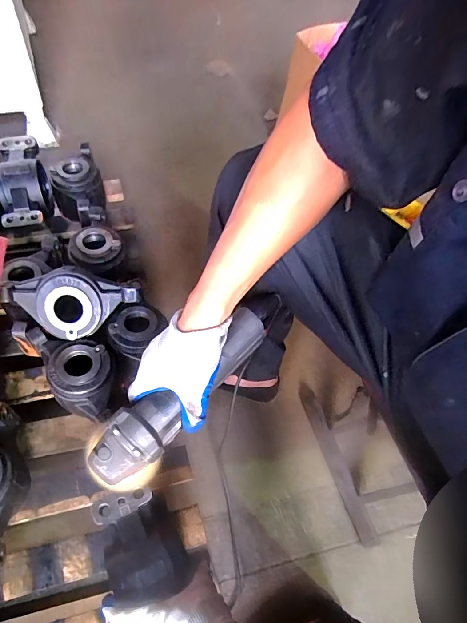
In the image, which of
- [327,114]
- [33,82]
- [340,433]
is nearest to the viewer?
[327,114]

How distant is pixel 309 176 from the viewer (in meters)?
0.35

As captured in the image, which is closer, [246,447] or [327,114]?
[327,114]

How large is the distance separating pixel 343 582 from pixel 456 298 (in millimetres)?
570

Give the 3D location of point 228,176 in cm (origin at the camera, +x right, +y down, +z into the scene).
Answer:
(-1.2, -14.3, 44.8)

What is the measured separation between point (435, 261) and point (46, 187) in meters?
0.86

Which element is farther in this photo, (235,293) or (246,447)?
(246,447)

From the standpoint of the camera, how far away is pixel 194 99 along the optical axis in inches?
58.44

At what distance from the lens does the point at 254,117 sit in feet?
5.41

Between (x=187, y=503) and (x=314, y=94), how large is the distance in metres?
0.60

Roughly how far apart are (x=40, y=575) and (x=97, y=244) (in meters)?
0.61

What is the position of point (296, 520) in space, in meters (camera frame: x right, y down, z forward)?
(0.118, 0.407, 0.614)

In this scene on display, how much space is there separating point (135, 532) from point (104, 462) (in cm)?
11.8

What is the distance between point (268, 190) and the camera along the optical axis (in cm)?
35.5

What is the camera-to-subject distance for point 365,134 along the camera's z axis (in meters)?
0.34

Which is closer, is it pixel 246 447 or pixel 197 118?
pixel 246 447

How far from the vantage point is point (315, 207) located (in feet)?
1.23

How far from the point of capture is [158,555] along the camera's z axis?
0.37m

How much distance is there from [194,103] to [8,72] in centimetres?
62.1

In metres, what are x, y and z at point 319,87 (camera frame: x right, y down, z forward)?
(0.063, -0.169, 0.337)

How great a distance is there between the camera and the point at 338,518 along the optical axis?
2.068 feet

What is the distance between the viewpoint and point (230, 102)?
1.59m

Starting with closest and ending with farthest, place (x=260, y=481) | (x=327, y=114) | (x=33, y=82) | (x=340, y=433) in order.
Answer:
(x=327, y=114) → (x=260, y=481) → (x=340, y=433) → (x=33, y=82)
